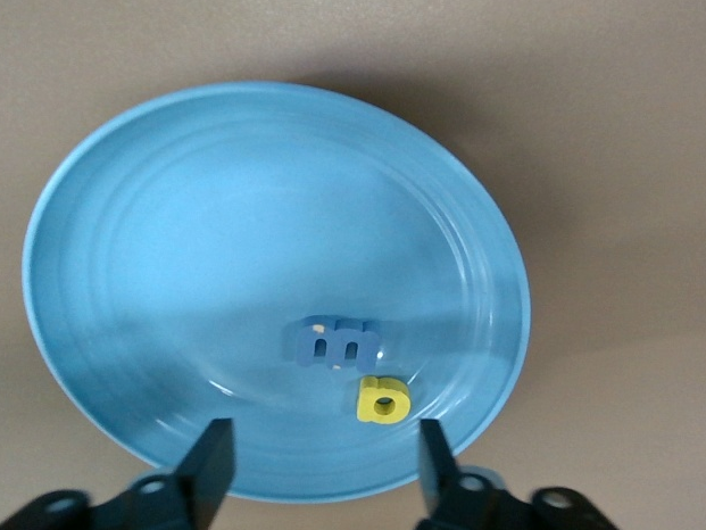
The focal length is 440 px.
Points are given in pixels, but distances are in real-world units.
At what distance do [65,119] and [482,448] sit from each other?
0.245 metres

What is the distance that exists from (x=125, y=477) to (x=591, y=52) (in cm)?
30.7

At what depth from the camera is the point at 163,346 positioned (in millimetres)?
200

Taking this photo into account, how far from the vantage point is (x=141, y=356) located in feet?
0.654

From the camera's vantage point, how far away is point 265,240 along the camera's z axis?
17.8cm

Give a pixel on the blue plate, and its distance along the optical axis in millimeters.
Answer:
(215, 221), 174 millimeters

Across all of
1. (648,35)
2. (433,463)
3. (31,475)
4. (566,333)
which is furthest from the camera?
(31,475)

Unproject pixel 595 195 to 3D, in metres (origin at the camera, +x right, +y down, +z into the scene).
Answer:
(0.095, -0.027, 0.172)

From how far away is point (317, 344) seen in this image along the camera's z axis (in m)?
0.200

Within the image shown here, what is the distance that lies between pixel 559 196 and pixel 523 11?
68mm

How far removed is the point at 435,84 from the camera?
15.6 cm

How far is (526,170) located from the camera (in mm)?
169

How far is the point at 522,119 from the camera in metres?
0.161

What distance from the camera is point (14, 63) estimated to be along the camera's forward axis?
156 millimetres

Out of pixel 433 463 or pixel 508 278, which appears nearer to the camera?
pixel 433 463

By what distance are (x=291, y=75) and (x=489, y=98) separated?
71mm

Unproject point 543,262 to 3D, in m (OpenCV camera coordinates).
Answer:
(0.081, -0.001, 0.186)

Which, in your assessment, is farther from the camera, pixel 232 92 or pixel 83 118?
pixel 83 118
